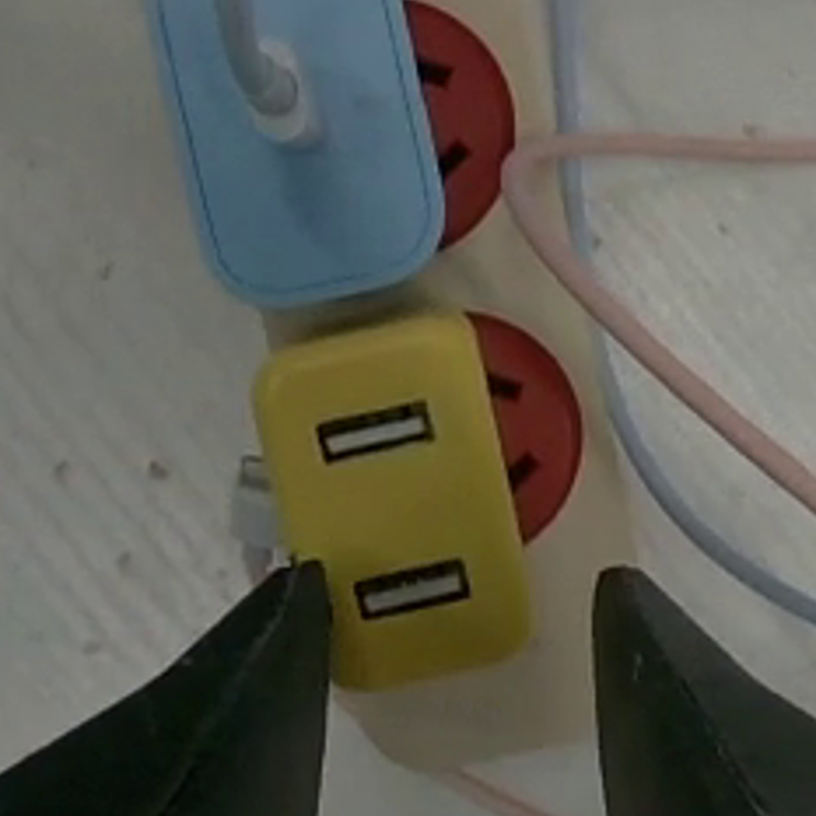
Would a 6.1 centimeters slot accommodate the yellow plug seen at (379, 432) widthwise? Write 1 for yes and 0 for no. 1
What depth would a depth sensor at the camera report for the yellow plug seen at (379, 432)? approx. 14.9 centimeters
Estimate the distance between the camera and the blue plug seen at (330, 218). approx. 14.9 centimeters
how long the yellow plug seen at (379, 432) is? approx. 3.9 centimeters
